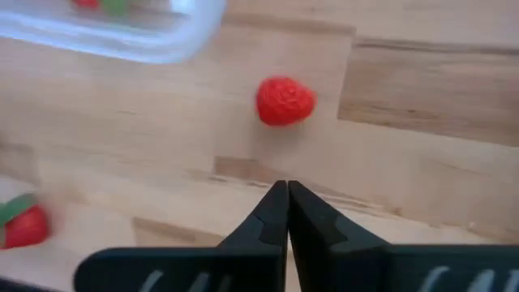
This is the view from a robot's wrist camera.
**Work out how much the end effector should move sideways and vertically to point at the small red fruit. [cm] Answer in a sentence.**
The in-plane displacement between the gripper axis and the small red fruit amounts to 0.2 cm left and 3.2 cm up.

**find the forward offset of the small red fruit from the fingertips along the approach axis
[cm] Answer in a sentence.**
The along-axis distance from the fingertips to the small red fruit works out to 2.7 cm.

